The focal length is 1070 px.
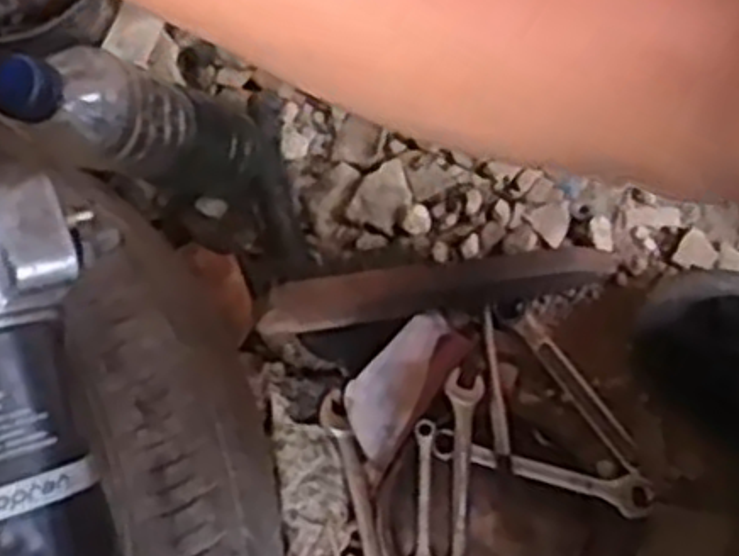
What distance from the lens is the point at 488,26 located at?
1.006 feet

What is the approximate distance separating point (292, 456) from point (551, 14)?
0.429 m

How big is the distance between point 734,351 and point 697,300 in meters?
0.040

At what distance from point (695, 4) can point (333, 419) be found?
0.436 m

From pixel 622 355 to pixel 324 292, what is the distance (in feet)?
0.656

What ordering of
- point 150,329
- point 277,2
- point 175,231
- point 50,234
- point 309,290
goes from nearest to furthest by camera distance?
point 277,2, point 50,234, point 150,329, point 309,290, point 175,231

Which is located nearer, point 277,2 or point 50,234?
point 277,2

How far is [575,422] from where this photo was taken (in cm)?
68.4

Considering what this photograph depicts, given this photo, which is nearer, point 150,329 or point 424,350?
point 150,329

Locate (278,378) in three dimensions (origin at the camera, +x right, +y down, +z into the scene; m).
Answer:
(-0.058, 0.065, 0.693)

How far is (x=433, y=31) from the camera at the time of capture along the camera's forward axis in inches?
12.09

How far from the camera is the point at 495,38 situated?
30.8 cm

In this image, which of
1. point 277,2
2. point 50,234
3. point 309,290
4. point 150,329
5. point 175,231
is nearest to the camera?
point 277,2

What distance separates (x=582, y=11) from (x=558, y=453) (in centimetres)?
42.2

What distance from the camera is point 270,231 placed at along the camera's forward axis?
0.721 meters

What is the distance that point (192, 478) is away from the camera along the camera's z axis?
533 millimetres

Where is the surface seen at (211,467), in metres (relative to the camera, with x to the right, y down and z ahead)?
(-0.080, 0.096, 0.546)

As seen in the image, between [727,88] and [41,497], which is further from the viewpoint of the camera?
[41,497]

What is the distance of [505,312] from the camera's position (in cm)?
70.8

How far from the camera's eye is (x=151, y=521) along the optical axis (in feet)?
1.697

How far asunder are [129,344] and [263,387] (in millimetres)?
150

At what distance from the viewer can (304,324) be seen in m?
0.671

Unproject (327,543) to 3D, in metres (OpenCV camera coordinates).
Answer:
(-0.025, 0.163, 0.661)
